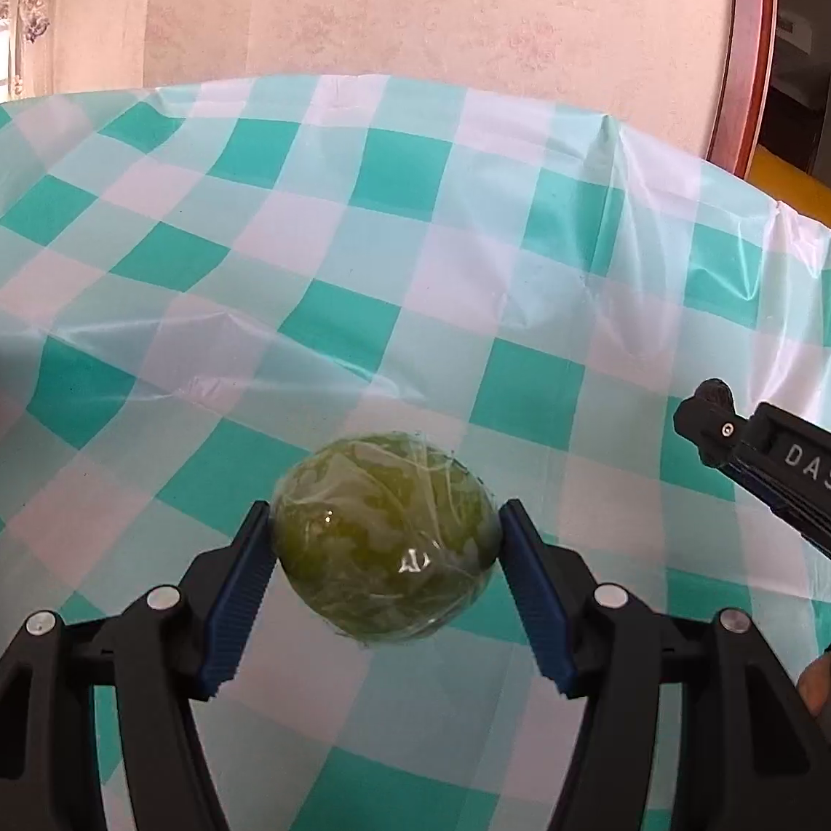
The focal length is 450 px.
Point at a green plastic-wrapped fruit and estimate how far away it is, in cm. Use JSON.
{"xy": [385, 529], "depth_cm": 9.4}
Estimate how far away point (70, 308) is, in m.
0.193
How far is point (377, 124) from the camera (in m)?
0.258
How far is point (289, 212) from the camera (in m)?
0.274
